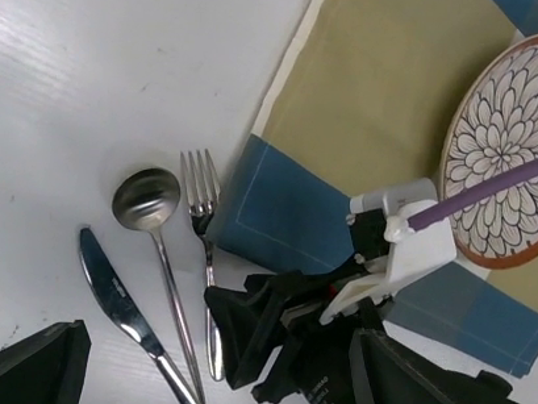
fingertips to the fork under 31cm? True or false? -> True.
What is the forward (approach-axis) distance from the jaw tips to the spoon? Reply in plain English. -> Around 17.5cm forward.
How far should the hand move laterally to line up with the spoon? Reply in plain English. -> Looks like 5.4cm to the left.
Give the horizontal offset in the image from the fingertips to the knife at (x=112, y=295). Reply in plain English. -> Roughly 8.5cm to the left for the knife.
what's the forward distance to the knife from the fingertips along the approach axis
Reply in plain English. -> Still 14.5cm.
